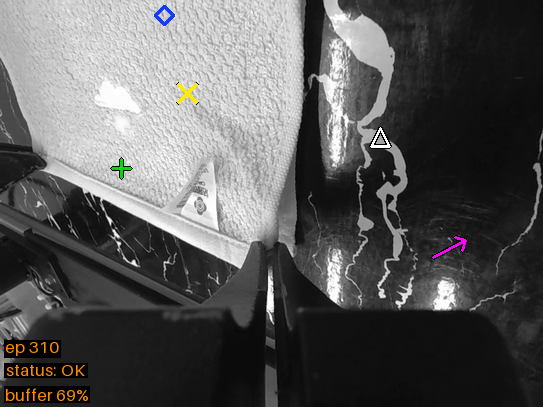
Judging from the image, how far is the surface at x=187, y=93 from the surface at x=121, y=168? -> ~8.5 cm
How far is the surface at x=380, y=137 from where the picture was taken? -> ~12.1 cm
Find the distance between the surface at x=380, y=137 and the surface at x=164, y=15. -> ~10.7 cm
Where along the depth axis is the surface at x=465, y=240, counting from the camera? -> ~12.2 cm
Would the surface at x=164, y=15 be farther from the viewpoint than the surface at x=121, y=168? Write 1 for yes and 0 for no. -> 0
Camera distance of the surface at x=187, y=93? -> ~15.7 cm
